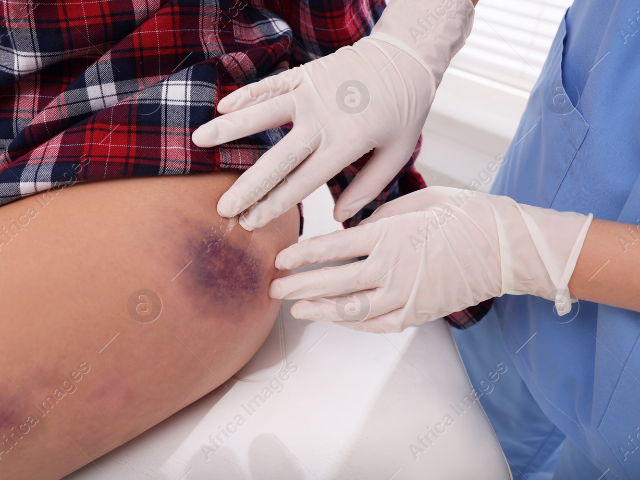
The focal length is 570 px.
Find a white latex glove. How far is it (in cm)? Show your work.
Position in the image: (434, 259)
Edges: (269, 286), (587, 232)
Size in pixels = √((587 − 269)² + (286 − 232)²) = 323 px
Actual size ≈ 20.7 cm
Distance from the camera = focal length × actual size / size in pixels = 570 × 20.7 / 323 = 36.5 cm
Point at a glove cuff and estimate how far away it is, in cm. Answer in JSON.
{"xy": [427, 21], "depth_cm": 40.4}
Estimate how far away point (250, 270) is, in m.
0.353
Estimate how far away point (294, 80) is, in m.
0.376
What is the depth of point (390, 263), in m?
0.364
